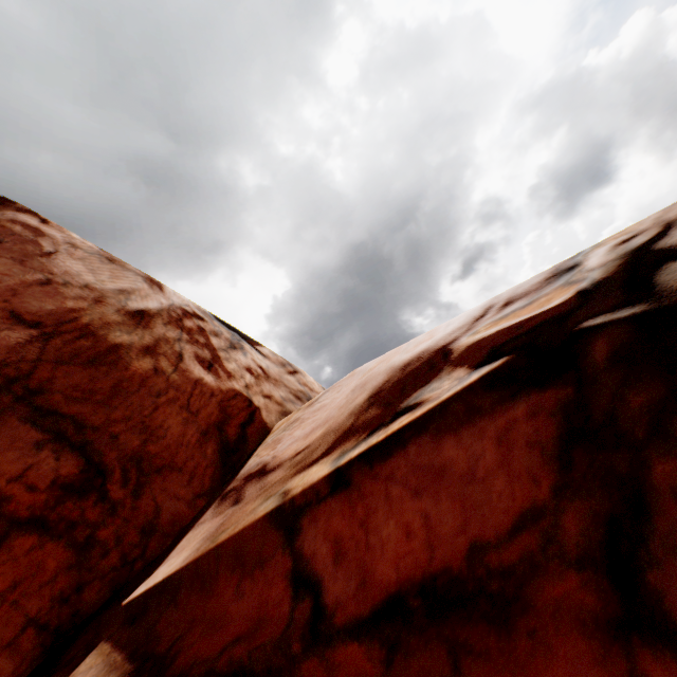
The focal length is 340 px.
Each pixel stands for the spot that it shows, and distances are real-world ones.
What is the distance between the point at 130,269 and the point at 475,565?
309 inches

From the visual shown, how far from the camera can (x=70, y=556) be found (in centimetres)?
445

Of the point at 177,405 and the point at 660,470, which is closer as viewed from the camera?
the point at 660,470

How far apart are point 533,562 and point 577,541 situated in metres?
0.31

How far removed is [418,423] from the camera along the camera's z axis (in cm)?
314

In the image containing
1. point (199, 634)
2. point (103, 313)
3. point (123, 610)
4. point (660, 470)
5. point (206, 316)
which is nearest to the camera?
point (660, 470)

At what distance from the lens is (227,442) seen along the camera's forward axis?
6.43 m

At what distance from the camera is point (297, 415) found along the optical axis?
6.82 meters

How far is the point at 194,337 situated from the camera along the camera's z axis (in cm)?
735

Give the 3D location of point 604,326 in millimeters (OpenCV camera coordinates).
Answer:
(1994, -91, 2537)

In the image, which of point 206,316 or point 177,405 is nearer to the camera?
point 177,405

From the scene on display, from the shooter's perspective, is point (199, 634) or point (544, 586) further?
point (199, 634)

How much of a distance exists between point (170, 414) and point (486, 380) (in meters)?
5.32

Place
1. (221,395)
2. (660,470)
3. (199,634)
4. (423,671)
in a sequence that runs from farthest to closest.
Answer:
(221,395) > (199,634) > (423,671) > (660,470)

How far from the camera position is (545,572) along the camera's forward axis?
7.26 feet

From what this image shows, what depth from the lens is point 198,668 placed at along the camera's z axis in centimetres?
288

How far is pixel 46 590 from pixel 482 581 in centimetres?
527

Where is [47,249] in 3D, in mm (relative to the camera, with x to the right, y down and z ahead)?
(-5431, -1666, 6309)

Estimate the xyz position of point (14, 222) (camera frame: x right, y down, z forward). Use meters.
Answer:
(-6.10, -2.18, 6.37)

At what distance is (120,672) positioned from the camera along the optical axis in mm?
3246

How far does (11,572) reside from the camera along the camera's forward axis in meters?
4.05

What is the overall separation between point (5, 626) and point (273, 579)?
3566 mm

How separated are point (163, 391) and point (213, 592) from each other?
3.55 m
